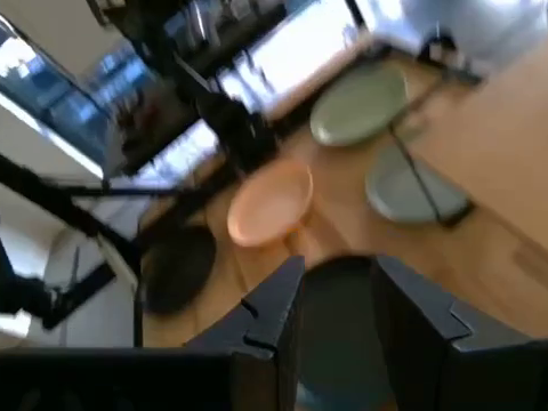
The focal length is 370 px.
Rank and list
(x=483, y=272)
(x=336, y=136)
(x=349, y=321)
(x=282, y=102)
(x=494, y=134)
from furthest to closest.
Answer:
1. (x=282, y=102)
2. (x=336, y=136)
3. (x=349, y=321)
4. (x=483, y=272)
5. (x=494, y=134)

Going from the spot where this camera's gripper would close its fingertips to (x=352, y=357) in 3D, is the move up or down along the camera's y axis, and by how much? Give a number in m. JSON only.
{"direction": "down", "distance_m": 0.161}

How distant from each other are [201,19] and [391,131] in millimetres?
766

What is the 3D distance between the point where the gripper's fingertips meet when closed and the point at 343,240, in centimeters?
45.5

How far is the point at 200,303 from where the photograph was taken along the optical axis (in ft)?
2.15

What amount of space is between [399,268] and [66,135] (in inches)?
152.75

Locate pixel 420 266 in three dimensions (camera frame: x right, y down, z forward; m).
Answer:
(0.186, 0.077, 0.454)

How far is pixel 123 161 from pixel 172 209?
0.36 meters

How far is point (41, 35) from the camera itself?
293.0 centimetres

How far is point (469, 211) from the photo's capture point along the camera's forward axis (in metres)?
0.46

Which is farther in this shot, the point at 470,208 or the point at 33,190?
the point at 33,190

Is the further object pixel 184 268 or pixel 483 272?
pixel 184 268

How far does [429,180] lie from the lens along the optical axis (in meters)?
0.52

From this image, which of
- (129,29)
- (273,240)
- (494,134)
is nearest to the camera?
(494,134)

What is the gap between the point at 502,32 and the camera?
62.7 centimetres

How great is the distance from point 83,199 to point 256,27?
0.62 m

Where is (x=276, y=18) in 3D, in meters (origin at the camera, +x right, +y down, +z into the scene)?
(0.010, -0.516, 1.022)

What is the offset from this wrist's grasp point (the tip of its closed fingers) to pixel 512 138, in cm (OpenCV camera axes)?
(19.3, -7.8, 20.5)

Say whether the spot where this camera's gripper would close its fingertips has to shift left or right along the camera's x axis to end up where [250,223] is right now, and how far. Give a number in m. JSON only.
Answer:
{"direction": "left", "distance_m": 0.062}

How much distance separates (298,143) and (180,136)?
1.579ft

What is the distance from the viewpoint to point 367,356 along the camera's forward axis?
16.51 inches

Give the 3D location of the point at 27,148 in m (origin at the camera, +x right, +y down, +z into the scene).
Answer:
(-2.103, -0.485, 3.324)

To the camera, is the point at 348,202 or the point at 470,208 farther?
the point at 348,202

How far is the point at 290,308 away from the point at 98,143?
3863 millimetres

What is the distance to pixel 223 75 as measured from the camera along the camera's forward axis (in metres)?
1.09

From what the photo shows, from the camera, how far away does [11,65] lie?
3.08 meters

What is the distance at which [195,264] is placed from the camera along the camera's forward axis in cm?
72.1
